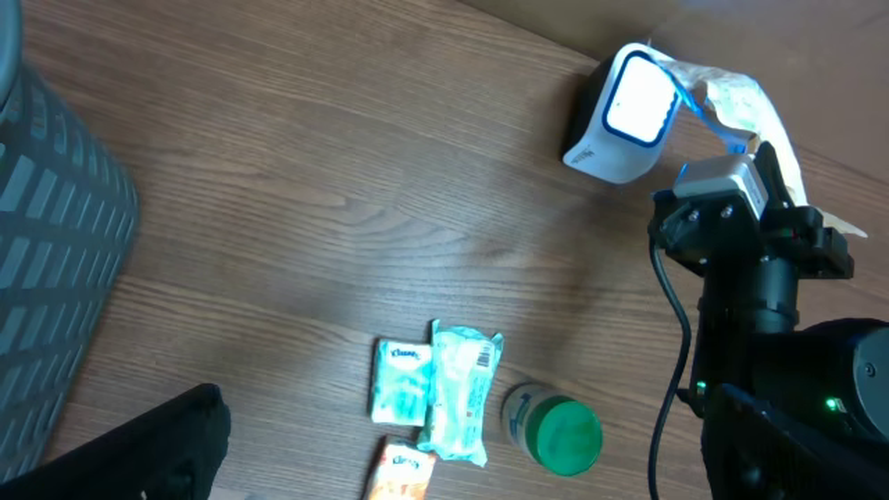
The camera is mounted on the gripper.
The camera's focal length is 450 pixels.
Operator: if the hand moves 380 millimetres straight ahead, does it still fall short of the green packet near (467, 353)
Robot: No.
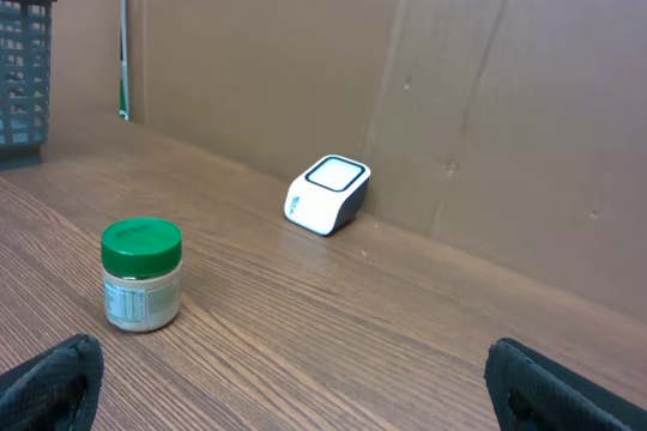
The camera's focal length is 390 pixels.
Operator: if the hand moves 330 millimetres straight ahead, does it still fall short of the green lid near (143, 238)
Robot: No.
